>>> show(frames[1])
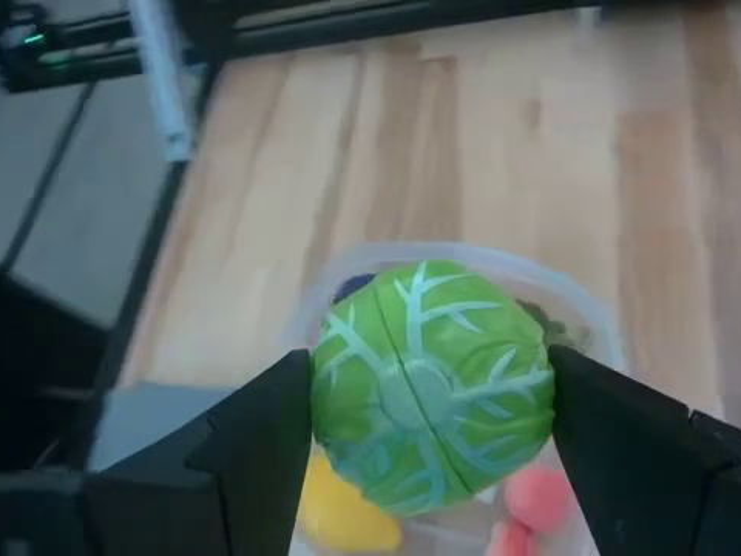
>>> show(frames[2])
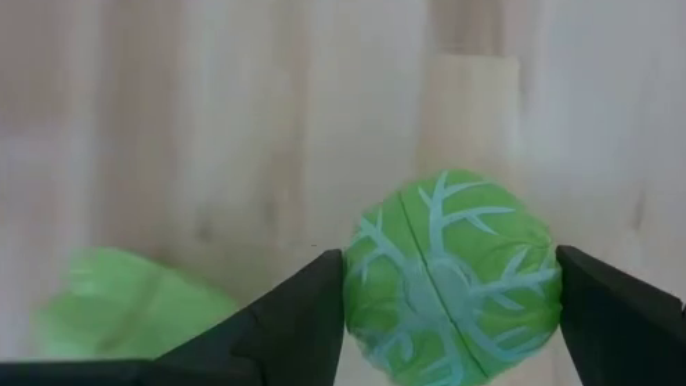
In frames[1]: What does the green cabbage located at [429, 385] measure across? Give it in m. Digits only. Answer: 0.047
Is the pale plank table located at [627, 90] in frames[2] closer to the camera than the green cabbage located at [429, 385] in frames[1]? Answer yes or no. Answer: No
